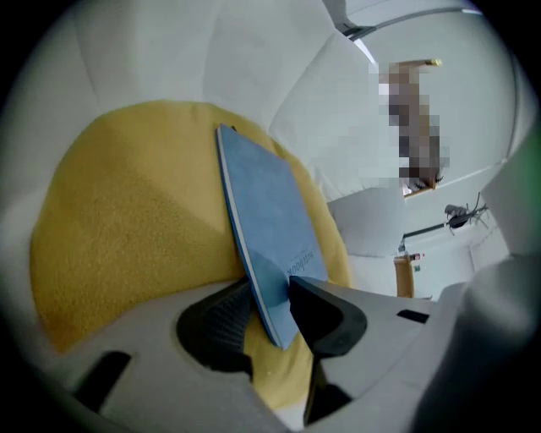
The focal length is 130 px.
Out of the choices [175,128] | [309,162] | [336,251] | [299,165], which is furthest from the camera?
[309,162]

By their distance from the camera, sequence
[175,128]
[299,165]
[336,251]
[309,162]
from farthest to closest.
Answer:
[309,162] → [299,165] → [336,251] → [175,128]

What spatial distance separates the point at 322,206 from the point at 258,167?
0.537 feet

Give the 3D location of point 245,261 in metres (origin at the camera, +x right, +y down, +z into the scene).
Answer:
(-0.019, 0.034, 0.091)

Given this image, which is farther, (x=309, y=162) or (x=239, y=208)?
(x=309, y=162)

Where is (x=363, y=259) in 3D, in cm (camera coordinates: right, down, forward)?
(26.3, 12.1, 30.3)

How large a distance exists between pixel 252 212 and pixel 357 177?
12.92 inches

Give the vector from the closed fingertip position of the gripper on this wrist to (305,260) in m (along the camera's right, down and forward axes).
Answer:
(0.035, 0.002, 0.040)

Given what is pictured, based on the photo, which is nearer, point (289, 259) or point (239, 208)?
point (239, 208)

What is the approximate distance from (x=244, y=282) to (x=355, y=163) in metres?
0.361

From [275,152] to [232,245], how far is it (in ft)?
0.605

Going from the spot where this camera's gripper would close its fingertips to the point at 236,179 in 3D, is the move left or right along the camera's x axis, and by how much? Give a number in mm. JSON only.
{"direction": "left", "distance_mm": 39}

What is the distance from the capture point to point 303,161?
27.6 centimetres

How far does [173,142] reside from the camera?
7.8 centimetres

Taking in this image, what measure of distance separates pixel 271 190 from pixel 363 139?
314mm

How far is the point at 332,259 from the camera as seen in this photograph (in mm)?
207

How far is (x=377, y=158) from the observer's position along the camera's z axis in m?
0.279

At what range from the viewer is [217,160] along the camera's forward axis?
0.353 feet

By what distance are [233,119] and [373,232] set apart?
0.413 m

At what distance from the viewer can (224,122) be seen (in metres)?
0.129

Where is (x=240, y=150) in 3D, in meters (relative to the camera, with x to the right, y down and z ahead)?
(-0.033, -0.071, 0.127)

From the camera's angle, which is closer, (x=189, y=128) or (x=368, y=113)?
(x=189, y=128)

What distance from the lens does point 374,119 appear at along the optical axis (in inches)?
9.27

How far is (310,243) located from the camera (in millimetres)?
177

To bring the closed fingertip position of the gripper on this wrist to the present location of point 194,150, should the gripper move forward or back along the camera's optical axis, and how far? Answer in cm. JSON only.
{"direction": "back", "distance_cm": 1.8}

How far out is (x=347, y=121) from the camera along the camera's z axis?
0.232m

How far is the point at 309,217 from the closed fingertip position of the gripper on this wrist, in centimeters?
12.6
